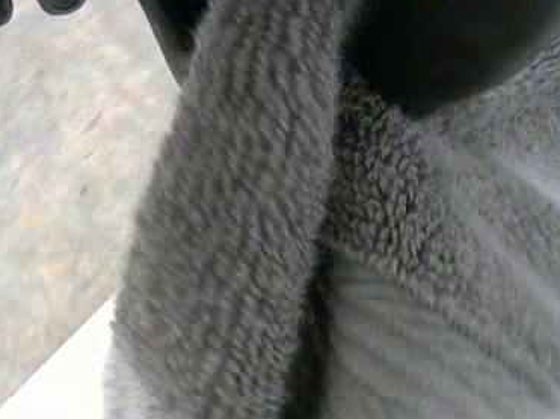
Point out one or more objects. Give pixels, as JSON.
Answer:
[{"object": "thick towel", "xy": [358, 270]}]

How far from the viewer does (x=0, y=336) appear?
57.4 cm

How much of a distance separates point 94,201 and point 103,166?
3.7 cm

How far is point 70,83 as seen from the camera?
56.4cm

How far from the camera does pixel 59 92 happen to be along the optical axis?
56.2 cm

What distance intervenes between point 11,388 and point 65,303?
100 mm

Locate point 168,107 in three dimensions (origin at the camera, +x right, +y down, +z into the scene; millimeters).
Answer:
(-117, -107, 610)

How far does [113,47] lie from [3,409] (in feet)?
1.238

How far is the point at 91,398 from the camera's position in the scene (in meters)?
0.459

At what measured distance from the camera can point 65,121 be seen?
568 mm

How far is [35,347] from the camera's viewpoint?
1.934 feet

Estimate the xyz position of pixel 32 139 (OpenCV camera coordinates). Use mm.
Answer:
(-241, -68, 557)

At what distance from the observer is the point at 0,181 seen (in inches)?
21.70

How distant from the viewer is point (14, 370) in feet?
1.915

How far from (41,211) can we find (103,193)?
63mm
